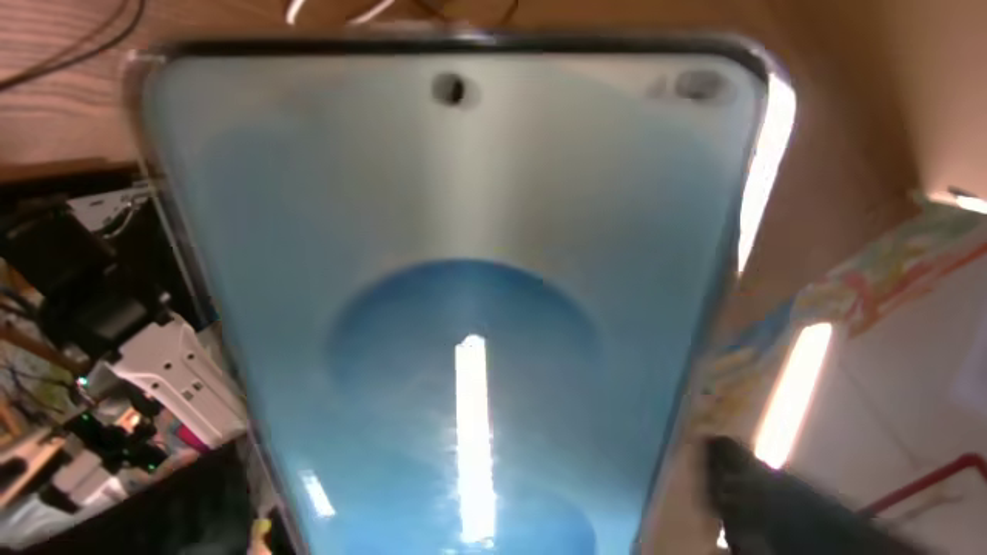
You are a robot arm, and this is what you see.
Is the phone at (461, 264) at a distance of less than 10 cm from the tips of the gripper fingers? Yes.
